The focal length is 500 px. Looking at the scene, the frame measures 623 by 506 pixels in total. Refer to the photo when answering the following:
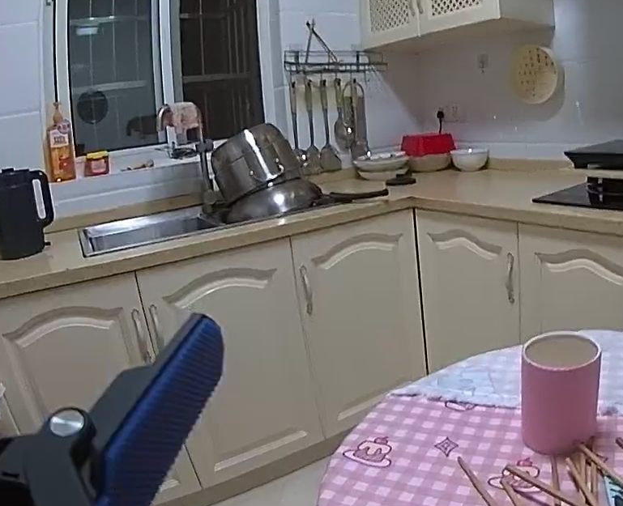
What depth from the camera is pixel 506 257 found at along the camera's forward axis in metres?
1.254

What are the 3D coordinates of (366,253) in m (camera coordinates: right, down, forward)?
(0.163, 0.000, 1.480)

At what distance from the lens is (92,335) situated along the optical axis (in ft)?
3.688

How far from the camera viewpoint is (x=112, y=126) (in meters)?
1.685

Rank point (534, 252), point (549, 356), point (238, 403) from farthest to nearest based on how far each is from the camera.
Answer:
point (238, 403), point (534, 252), point (549, 356)

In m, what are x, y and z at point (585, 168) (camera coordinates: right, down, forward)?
(0.689, -0.203, 1.114)

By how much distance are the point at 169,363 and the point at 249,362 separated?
128.2cm

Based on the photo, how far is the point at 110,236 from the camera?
4.626 ft

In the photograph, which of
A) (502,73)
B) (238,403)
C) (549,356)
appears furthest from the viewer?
(502,73)

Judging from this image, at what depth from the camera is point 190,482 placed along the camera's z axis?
1316 millimetres

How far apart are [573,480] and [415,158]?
5.643ft

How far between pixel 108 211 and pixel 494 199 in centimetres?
126.6

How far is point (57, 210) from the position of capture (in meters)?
1.562

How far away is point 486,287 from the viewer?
4.410 ft

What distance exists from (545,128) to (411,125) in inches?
27.24

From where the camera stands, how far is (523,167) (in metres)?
1.778

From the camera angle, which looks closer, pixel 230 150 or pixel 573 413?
pixel 573 413

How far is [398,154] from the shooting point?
2.025 m

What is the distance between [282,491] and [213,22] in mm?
1666

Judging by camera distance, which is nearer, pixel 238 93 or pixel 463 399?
pixel 463 399

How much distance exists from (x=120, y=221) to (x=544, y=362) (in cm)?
143.8

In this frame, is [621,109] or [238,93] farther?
[238,93]

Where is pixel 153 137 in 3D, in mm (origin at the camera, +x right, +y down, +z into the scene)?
(-606, -406, 1775)
